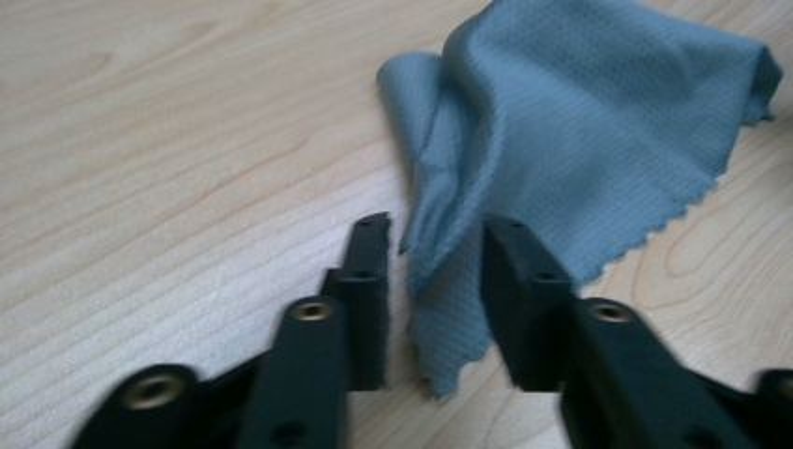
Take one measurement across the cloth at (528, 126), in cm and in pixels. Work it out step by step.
Physical size ≈ 11.3 cm
Edges: (455, 30), (625, 252)
Apparent size = sqrt((625 - 455)^2 + (252 - 30)^2) = 280 px
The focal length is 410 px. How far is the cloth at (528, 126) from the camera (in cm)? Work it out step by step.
Depth = focal length * physical size / apparent size = 410 * 11.3 / 280 = 16.5 cm
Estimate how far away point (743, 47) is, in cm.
18.0
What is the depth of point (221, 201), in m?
0.150
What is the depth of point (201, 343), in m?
0.123
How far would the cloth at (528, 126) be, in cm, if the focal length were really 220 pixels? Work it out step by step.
Depth = focal length * physical size / apparent size = 220 * 11.3 / 280 = 8.9 cm
